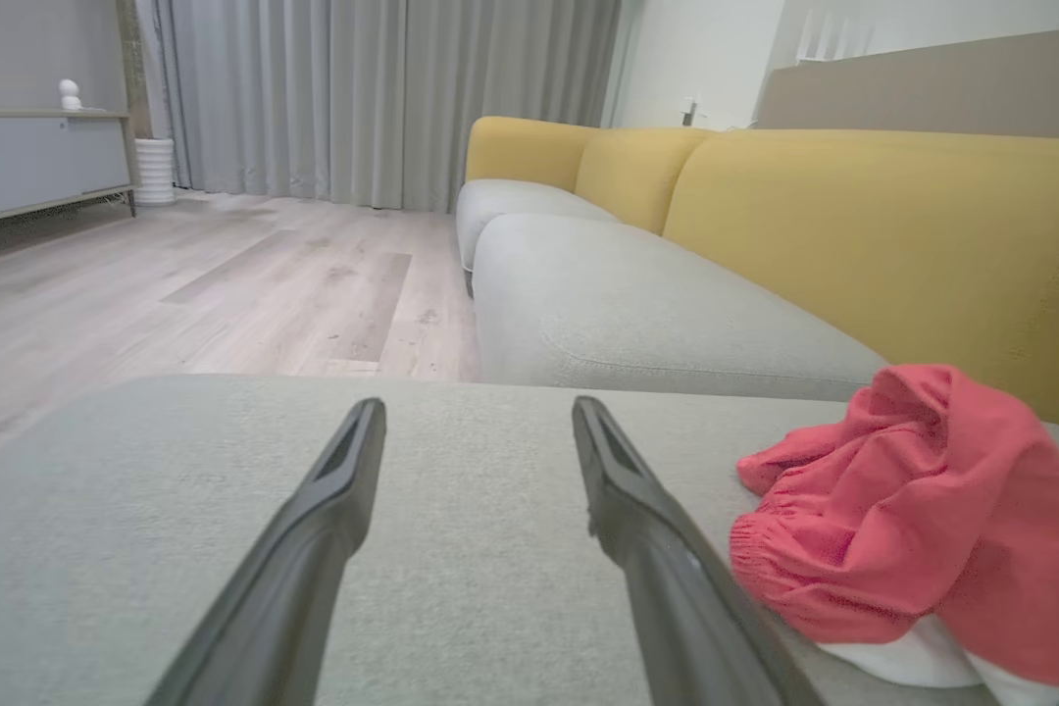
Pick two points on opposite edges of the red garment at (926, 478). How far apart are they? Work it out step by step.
Physical size ≈ 12.2 cm
Endpoints: (898, 637), (947, 366)
Apparent size = sqrt((947 - 898)^2 + (637 - 366)^2) = 275 px
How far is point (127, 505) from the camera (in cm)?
25.7
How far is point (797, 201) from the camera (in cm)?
99.2
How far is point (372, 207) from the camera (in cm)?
342.5
